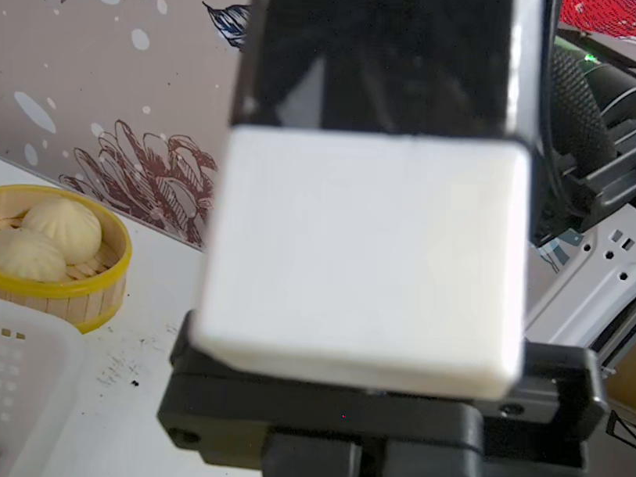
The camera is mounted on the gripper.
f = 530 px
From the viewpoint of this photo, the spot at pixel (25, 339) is 41.0 centimetres away.
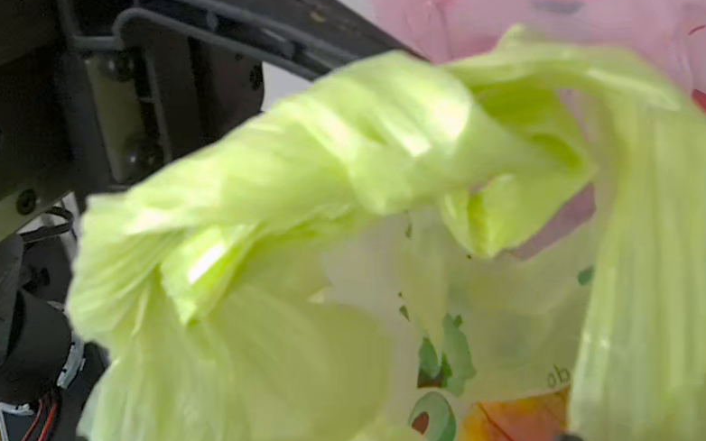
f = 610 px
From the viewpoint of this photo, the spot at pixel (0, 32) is 10.4 centimetres away.
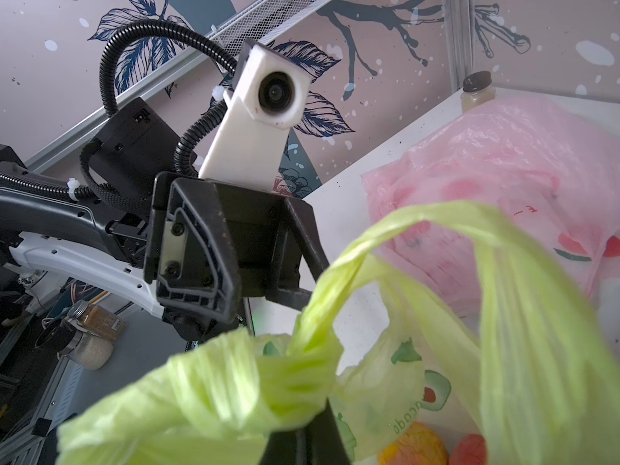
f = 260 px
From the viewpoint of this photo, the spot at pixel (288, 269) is 17.8 centimetres away.
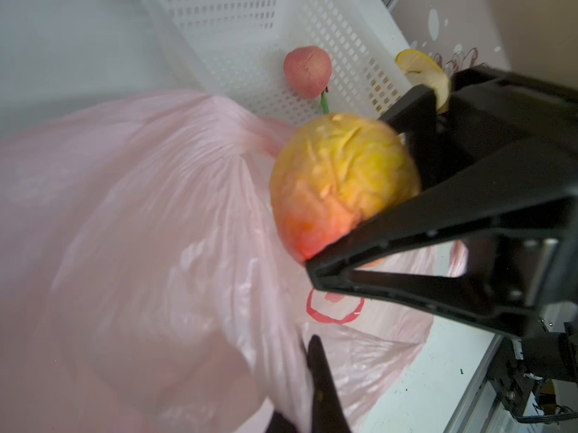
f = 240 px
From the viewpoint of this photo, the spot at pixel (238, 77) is 33.8 centimetres away.
